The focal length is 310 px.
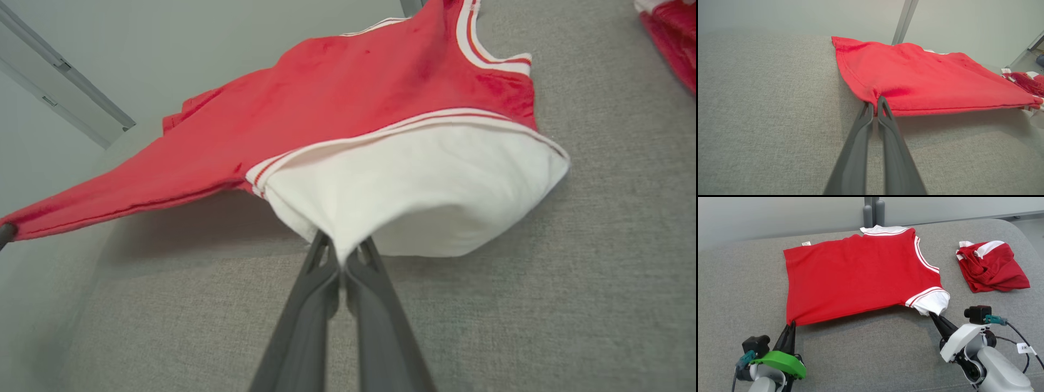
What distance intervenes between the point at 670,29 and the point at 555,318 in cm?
17.8

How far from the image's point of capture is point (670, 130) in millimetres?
148

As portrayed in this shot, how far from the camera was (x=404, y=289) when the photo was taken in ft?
0.51

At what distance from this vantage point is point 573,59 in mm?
199

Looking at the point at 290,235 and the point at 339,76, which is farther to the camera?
the point at 339,76

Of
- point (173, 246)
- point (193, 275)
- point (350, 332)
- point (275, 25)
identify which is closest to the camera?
point (350, 332)

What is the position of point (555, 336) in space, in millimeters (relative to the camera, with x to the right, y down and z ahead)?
(81, 55, 123)

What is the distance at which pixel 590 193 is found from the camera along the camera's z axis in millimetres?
147

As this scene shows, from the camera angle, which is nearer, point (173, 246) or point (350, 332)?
point (350, 332)

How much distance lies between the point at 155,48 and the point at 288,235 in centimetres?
82.9

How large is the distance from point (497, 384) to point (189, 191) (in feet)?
0.63

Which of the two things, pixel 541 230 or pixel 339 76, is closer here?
pixel 541 230

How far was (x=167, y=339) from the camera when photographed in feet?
0.67

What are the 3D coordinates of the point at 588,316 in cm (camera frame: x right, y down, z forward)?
(9.4, 4.7, 12.2)

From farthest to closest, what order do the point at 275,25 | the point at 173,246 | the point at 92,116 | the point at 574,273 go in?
1. the point at 92,116
2. the point at 275,25
3. the point at 173,246
4. the point at 574,273

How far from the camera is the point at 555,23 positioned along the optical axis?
230 mm

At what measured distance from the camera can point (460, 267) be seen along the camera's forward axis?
0.15m

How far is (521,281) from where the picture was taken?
0.451 ft

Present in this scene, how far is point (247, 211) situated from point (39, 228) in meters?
0.17

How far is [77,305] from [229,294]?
0.21m

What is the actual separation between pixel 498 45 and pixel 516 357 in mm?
217

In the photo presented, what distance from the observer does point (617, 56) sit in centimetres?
18.6

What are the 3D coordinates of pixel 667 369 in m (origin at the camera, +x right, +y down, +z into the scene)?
(0.111, 0.060, 0.104)
